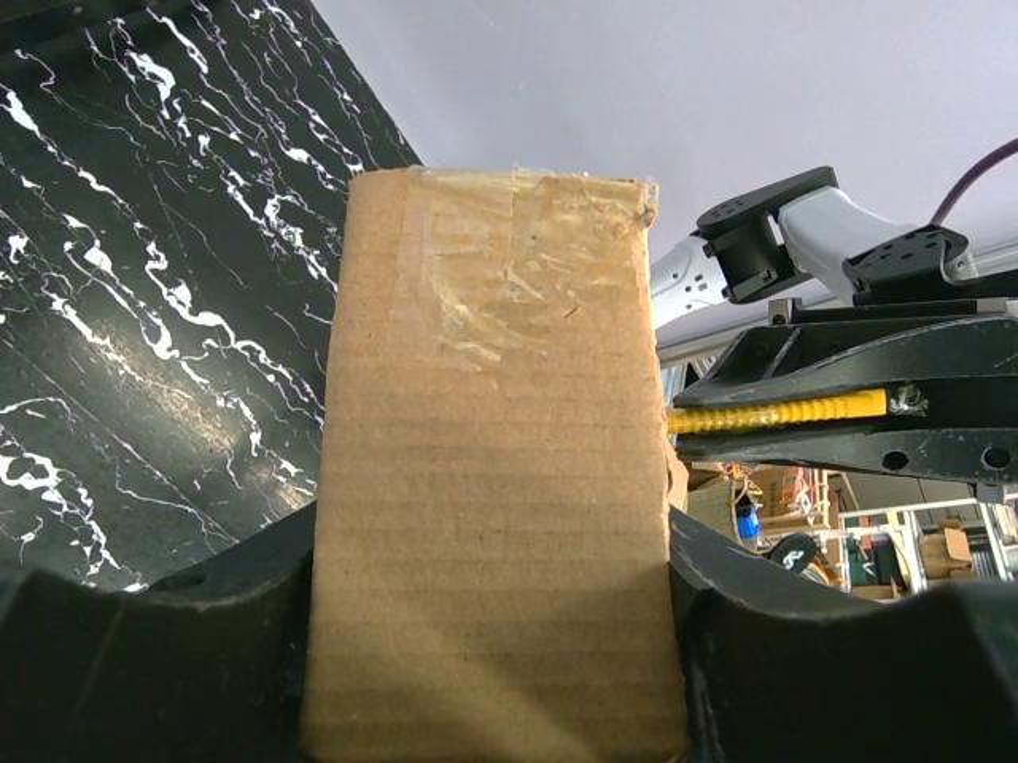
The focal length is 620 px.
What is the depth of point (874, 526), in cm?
369.8
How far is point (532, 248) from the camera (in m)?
0.101
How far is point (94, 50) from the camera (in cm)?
48.6
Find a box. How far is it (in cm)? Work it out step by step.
Pixel: (493, 604)
Endpoints: (322, 464), (664, 464)
Apparent span = 664 - 322 = 342 px
True span ≈ 5.0 cm
Distance from the camera = focal length * true span / apparent span = 620 * 5.0 / 342 = 9.1 cm
